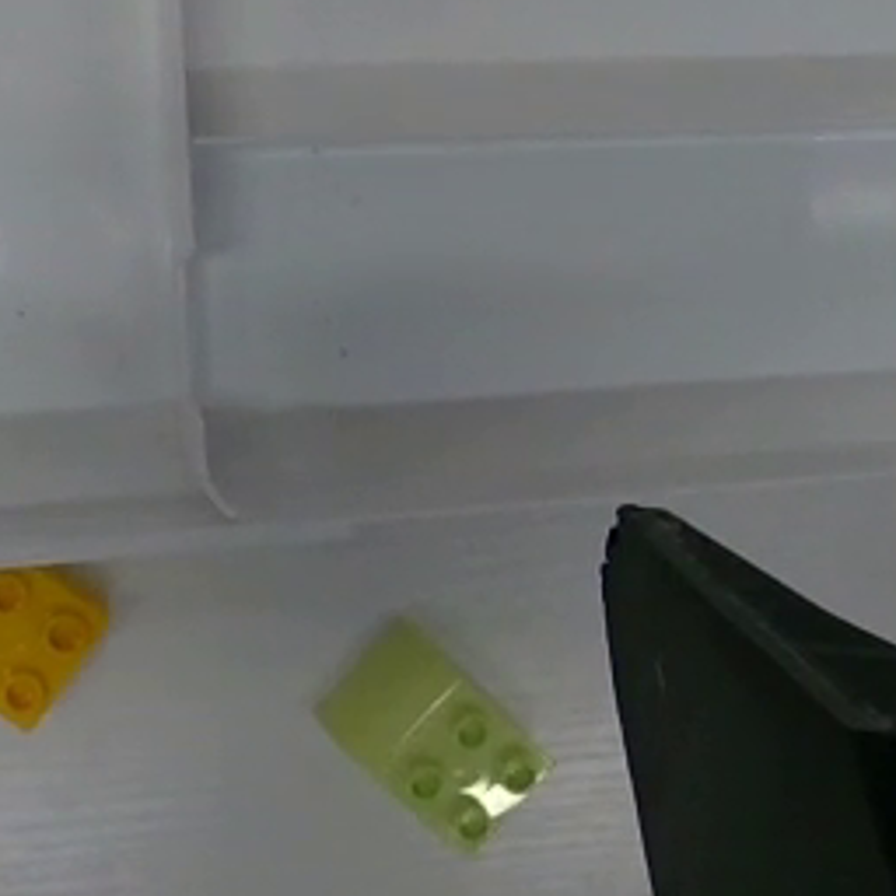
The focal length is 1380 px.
(1) I need the image direction: is the small translucent yellow-orange studded brick at (x=15, y=635) up or down from the white shallow plastic tray at (x=313, y=29) in this shot?
Solution: down
(2) Please say whether the white shallow plastic tray at (x=313, y=29) appears left or right of the small translucent yellow-orange studded brick at (x=15, y=635) in the photo.
Solution: right
(3) In the wrist camera image, does the small translucent yellow-orange studded brick at (x=15, y=635) need to be moved right or left to be at the light green lego brick at (x=411, y=715)?
Solution: right
(4) Is the width of the light green lego brick at (x=411, y=715) greater than 7.8 centimetres?
Solution: No
(5) Looking at the picture, is the white shallow plastic tray at (x=313, y=29) down or up from the light green lego brick at (x=411, y=715)? Just say which.
Solution: up
